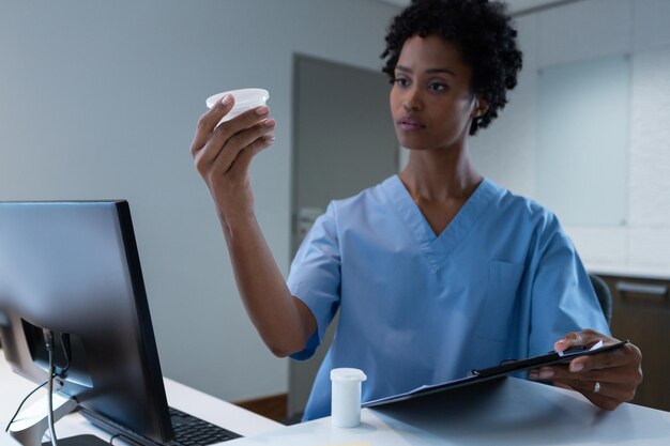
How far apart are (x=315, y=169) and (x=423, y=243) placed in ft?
7.79

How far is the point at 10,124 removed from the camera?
8.11 ft

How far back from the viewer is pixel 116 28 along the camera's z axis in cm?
274

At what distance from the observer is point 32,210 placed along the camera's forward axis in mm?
772

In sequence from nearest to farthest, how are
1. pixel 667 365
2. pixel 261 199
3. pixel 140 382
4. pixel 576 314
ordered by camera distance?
pixel 140 382 → pixel 576 314 → pixel 667 365 → pixel 261 199

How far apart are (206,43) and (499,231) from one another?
2.25 m

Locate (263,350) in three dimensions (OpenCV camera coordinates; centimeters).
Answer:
(-39, 70, 334)

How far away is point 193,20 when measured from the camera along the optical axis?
9.87ft

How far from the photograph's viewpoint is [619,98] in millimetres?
3385

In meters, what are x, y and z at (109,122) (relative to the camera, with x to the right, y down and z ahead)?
(-1.01, -0.45, 2.74)

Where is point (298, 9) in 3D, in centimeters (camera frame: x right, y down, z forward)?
(-21, -121, 345)

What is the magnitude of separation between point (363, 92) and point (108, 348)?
3.32 meters

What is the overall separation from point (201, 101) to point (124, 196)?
0.63 m

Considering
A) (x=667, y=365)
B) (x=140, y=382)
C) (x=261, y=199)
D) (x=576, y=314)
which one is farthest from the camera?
(x=261, y=199)

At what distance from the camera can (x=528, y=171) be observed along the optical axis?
381 centimetres

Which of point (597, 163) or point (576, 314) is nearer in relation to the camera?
point (576, 314)

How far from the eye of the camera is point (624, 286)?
282 cm

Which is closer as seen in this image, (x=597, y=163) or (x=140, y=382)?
(x=140, y=382)

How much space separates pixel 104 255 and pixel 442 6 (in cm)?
93

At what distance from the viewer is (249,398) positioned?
328 cm

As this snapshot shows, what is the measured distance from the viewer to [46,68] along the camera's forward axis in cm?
255

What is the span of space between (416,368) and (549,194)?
9.22 feet

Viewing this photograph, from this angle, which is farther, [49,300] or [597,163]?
[597,163]
